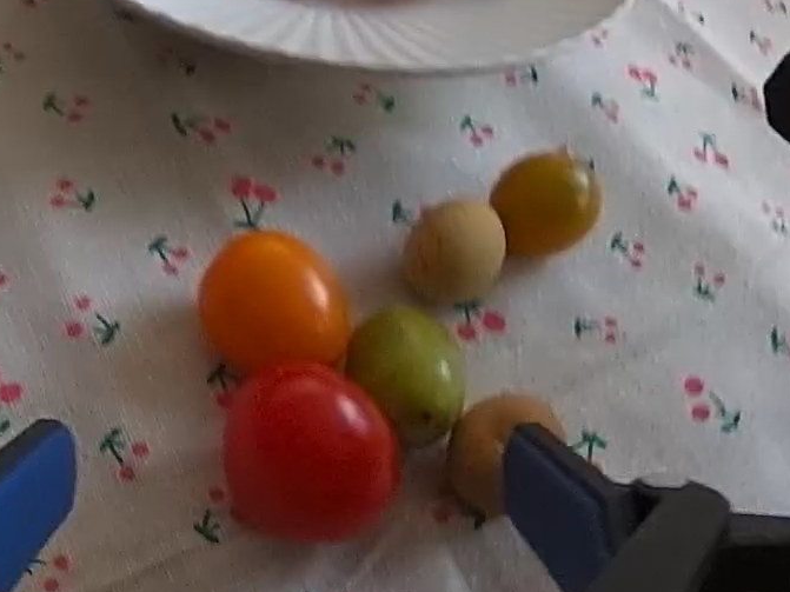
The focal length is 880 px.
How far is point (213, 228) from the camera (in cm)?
23.3
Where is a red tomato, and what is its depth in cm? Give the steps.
Position in the image: (313, 456)
Opposite edges: (312, 364), (312, 541)
Span in pixels = 541 - 364 = 177 px
Physical span ≈ 3.6 cm
Depth = focal length · physical span / span in pixels = 880 · 3.6 / 177 = 17.9 cm
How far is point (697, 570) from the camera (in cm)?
7.3
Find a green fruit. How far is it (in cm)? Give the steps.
Position in the image: (405, 360)
Opposite edges: (369, 319), (454, 421)
Span in pixels = √((454 - 369)² + (421 - 319)²) = 133 px
Physical span ≈ 3.0 cm
Depth = focal length · physical span / span in pixels = 880 · 3.0 / 133 = 19.8 cm
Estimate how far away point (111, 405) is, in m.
0.198
